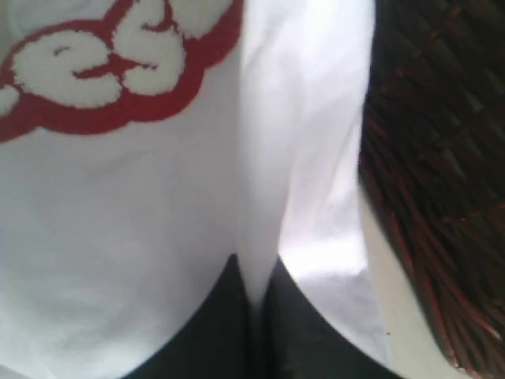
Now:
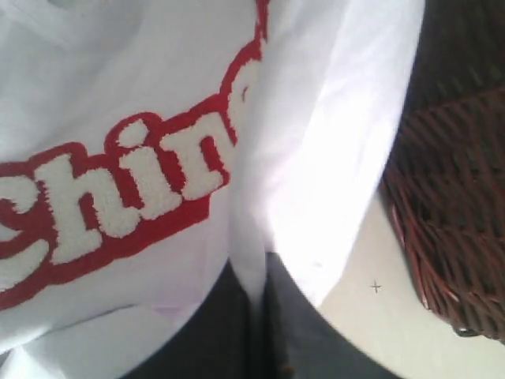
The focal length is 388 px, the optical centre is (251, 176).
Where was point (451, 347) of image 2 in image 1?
out of view
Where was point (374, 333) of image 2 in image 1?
out of view
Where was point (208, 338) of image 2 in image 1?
on the gripper
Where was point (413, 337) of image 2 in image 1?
out of view
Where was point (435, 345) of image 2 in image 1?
out of view
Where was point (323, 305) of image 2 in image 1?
hidden
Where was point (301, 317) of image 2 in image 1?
on the gripper
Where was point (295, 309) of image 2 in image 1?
on the gripper
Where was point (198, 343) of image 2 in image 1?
on the gripper
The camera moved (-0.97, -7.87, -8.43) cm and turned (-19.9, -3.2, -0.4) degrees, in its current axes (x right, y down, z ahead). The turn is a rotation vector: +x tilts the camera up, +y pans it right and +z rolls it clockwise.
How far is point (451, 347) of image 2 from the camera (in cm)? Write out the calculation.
Same point in image 1: out of view, so can't triangulate
Depth ~ 31.9 cm
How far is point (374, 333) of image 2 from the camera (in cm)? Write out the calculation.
Same point in image 1: out of view, so can't triangulate
Depth ~ 30.4 cm
